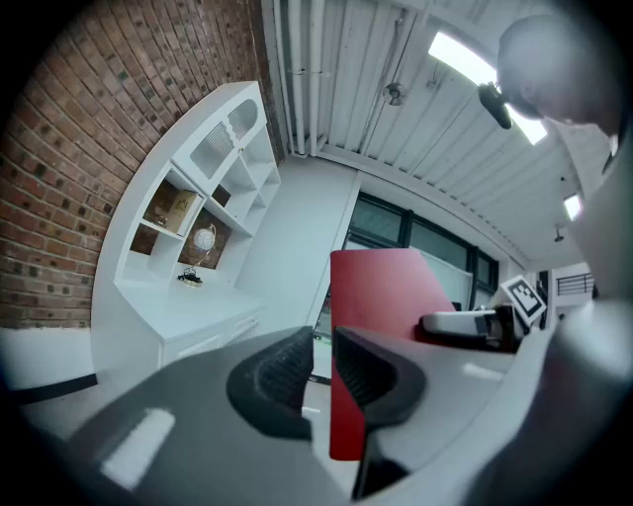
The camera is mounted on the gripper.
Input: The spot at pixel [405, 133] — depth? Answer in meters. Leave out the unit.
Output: 1.37
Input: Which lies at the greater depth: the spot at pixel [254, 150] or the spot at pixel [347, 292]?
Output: spot at pixel [254, 150]
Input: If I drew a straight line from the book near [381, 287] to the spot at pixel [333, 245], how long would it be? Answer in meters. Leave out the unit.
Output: 1.52
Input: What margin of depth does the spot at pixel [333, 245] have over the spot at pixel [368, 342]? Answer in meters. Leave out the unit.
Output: 1.63
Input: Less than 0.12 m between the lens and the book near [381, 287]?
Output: no
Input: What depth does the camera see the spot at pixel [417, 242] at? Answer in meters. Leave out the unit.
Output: 2.22
